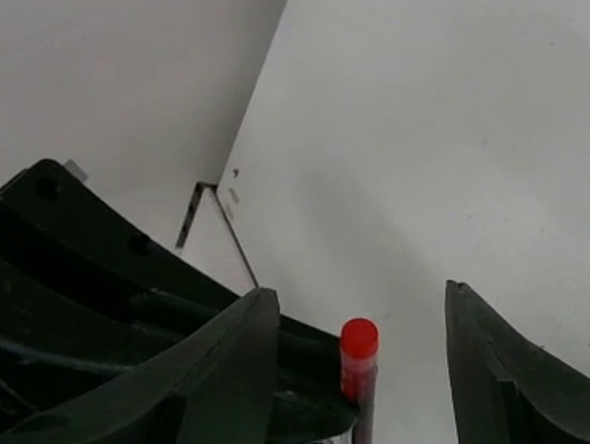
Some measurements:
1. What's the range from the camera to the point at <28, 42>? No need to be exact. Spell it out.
Sixty-two centimetres
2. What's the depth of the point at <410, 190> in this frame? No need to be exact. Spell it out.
Forty-three centimetres
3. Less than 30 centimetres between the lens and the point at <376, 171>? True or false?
False
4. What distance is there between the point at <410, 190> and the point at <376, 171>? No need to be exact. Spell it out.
Four centimetres
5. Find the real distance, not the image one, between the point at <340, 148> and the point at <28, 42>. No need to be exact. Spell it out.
Thirty-two centimetres
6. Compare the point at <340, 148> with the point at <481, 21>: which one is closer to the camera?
The point at <481, 21>
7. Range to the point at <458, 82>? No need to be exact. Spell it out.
Thirty-nine centimetres
